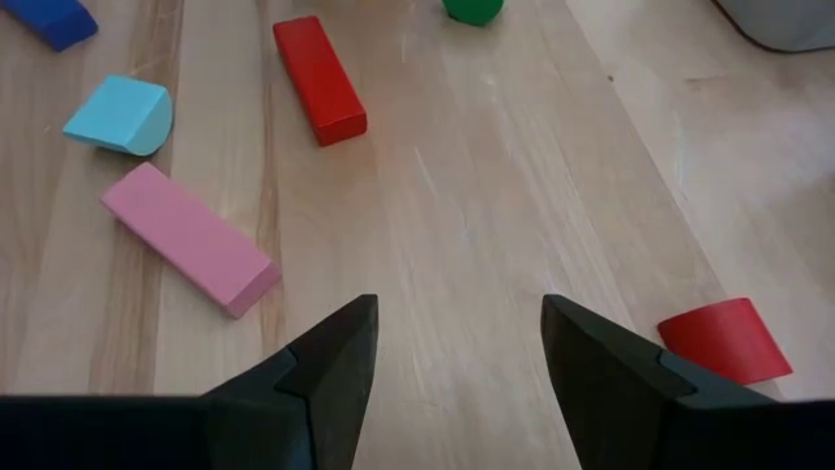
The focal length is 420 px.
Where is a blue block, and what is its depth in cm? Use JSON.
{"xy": [61, 28], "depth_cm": 21.3}
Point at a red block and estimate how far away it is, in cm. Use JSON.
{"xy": [326, 92], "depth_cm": 20.0}
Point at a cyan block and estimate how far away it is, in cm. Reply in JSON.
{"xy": [123, 119], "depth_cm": 17.9}
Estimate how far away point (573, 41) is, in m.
0.254
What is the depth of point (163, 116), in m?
0.192
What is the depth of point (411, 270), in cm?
17.7
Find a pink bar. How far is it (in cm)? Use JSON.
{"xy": [210, 252], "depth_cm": 15.8}
